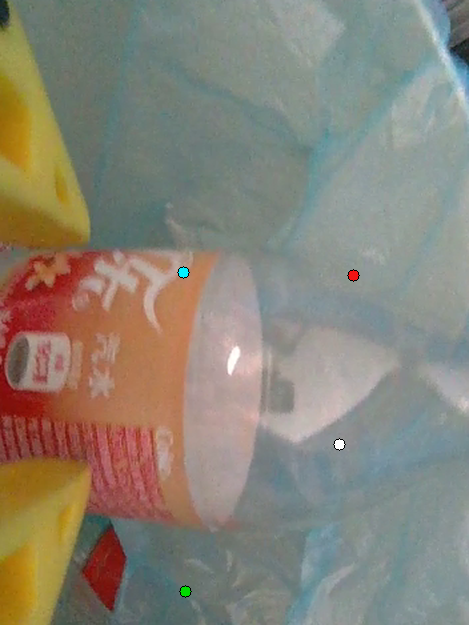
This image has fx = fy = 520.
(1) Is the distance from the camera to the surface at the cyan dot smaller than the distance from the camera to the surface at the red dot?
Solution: Yes
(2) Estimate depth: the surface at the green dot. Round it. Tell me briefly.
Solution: It's about 6in away.
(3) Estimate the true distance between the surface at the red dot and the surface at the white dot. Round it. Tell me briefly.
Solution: It's about 2in.
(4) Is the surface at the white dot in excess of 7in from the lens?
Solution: No
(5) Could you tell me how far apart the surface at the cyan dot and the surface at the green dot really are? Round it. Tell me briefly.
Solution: They're about 5in apart.
